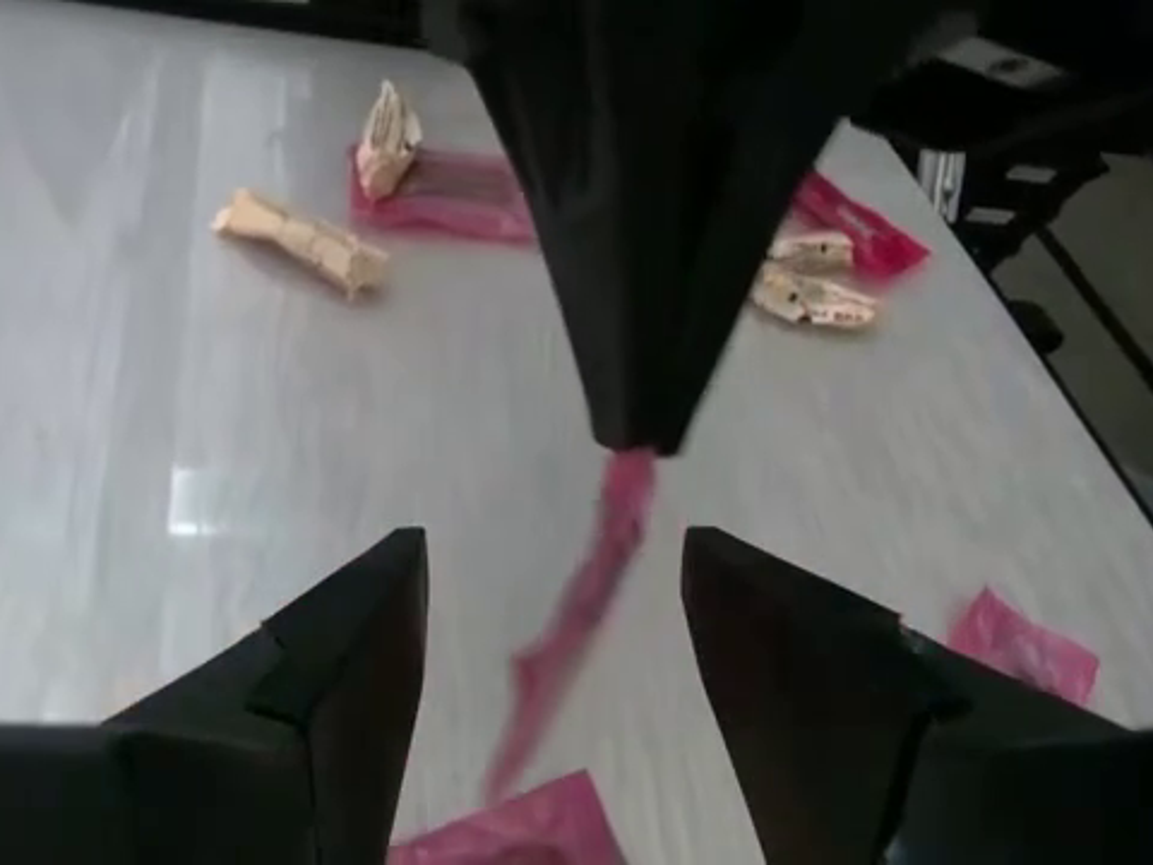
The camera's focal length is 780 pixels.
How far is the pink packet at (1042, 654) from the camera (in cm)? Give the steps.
Real size: about 5.8 cm
Endpoints: (964, 615), (1095, 681)
Apparent size = sqrt((1095 - 964)^2 + (681 - 615)^2) = 147 px
Distance from the camera = focal length * real size / apparent size = 780 * 5.8 / 147 = 30.8 cm
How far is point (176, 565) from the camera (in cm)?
25.7
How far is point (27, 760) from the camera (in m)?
0.035
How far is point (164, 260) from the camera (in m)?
0.328
